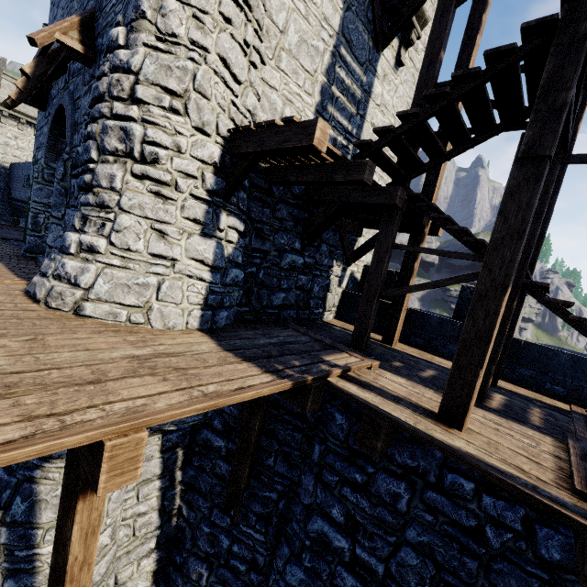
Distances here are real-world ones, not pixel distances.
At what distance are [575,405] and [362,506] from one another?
17.1 ft

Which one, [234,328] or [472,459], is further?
[234,328]

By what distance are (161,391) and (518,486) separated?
3571mm

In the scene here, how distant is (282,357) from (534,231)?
14.6 feet

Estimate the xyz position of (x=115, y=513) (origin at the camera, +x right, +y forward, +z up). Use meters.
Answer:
(-2.74, 4.51, -3.37)

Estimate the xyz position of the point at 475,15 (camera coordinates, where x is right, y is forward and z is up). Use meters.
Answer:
(4.24, 6.84, 6.49)

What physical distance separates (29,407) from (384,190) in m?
6.13

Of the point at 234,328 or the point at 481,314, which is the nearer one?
the point at 481,314

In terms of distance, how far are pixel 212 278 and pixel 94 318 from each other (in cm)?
188

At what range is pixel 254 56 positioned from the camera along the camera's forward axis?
5.43 meters

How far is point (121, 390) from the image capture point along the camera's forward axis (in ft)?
9.19

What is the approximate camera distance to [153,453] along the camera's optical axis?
17.0 ft

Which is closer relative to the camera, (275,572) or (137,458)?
(137,458)

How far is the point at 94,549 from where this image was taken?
2869 millimetres

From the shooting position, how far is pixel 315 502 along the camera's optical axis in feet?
14.3

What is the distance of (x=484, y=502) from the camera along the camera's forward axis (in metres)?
3.39

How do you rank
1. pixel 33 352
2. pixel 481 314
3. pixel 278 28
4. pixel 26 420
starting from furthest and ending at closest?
1. pixel 278 28
2. pixel 481 314
3. pixel 33 352
4. pixel 26 420

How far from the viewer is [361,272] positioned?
32.3 ft

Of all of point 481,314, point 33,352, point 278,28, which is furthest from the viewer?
point 278,28

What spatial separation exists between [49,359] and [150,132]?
3.38 meters

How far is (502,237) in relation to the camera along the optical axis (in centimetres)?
356

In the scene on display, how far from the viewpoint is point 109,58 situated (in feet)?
15.3

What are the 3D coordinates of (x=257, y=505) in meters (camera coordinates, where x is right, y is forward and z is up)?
(-0.62, 5.04, -3.65)
